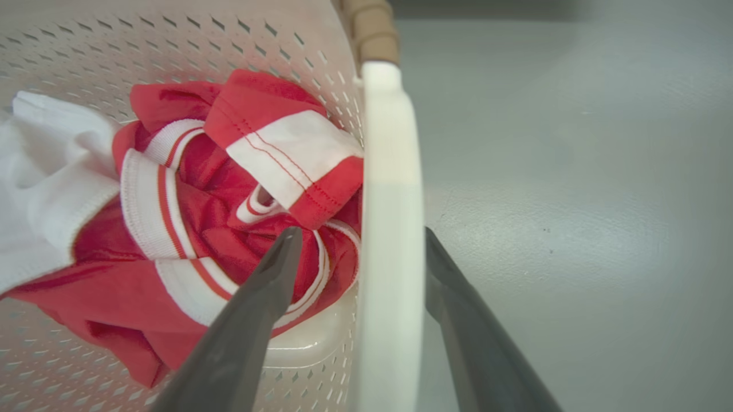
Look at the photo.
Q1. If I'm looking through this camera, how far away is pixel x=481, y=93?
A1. 7.2 in

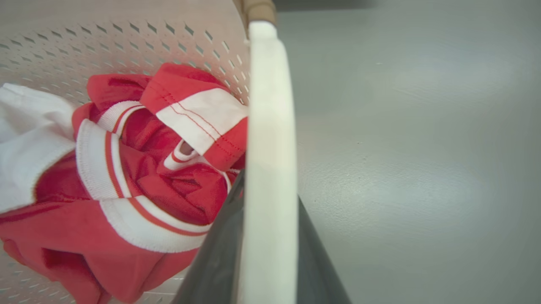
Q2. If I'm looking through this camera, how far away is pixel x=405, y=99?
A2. 7.5 in

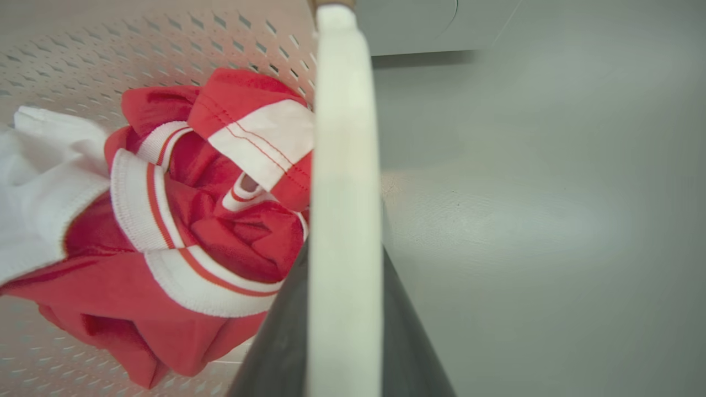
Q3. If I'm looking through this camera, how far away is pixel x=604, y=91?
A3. 10.6 in

